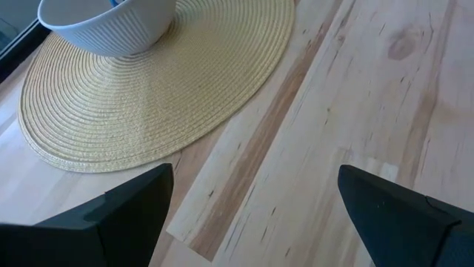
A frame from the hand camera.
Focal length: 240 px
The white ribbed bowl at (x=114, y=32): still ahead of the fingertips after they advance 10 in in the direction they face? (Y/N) N
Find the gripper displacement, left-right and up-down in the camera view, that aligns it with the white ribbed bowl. left: 5.3 in / up: 2.8 in
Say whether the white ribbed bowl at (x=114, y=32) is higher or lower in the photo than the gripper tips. higher
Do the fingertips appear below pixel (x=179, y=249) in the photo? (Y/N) N
